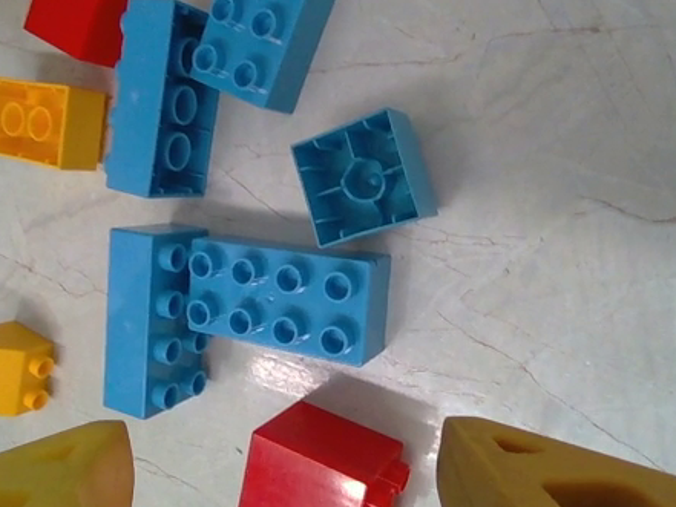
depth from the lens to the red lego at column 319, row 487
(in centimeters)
17.5 centimeters
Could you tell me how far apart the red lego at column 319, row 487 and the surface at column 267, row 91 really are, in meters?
0.118 meters
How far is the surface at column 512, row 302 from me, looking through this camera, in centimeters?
18.0 centimeters
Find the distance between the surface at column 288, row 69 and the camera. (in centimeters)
18.6 centimeters
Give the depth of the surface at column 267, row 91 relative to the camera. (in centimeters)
18.3 centimeters
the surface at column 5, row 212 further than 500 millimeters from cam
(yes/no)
No
